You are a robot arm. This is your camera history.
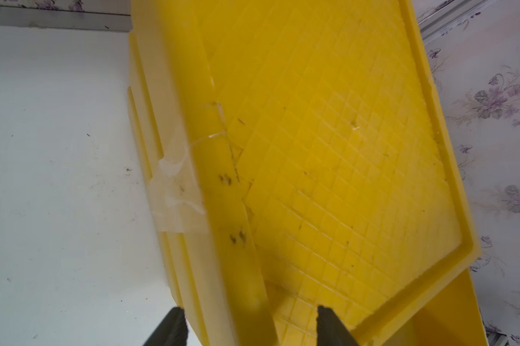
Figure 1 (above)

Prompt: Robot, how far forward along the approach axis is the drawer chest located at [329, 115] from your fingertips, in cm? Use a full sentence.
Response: Ignoring sideways offset, the drawer chest located at [329, 115] is ahead of the fingertips along the tool axis by 7.2 centimeters.

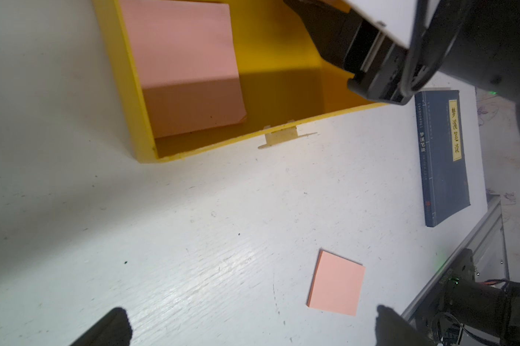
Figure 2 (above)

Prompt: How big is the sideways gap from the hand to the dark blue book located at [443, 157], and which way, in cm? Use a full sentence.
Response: The lateral shift required before the jaws line up with the dark blue book located at [443, 157] is 28.8 centimeters to the right.

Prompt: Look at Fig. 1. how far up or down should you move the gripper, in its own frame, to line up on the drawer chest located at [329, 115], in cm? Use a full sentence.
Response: On the wrist cam picture, the drawer chest located at [329, 115] is away from where the fingers aim, vertically, by 5.7 centimeters up.

